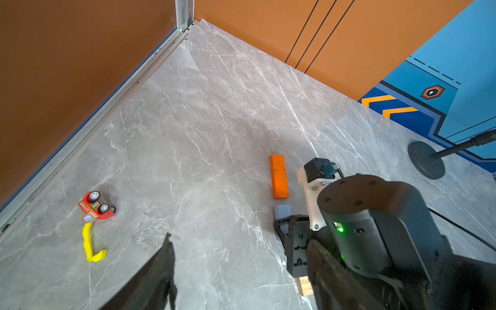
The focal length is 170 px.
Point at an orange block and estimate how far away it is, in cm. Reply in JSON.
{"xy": [278, 166], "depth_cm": 37.2}
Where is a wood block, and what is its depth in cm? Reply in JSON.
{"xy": [305, 289], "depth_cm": 28.8}
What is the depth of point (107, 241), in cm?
25.8
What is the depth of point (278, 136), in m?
0.425
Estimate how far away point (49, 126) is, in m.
0.296
